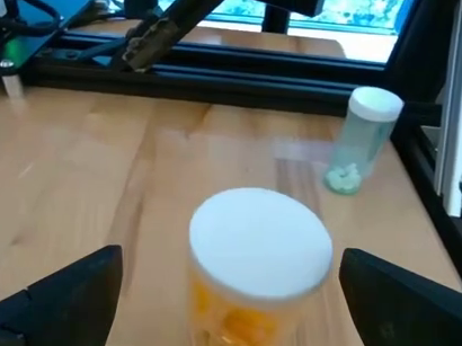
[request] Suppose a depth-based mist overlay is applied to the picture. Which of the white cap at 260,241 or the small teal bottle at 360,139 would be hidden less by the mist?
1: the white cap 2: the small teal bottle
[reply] 1
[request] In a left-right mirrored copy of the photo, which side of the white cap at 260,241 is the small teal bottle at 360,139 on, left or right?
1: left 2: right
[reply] 1
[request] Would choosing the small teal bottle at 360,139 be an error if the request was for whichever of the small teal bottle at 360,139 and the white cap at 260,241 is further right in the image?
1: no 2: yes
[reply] 1
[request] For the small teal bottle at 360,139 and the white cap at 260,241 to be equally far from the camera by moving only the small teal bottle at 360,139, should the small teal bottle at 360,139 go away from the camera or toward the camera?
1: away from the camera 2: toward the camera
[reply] 2
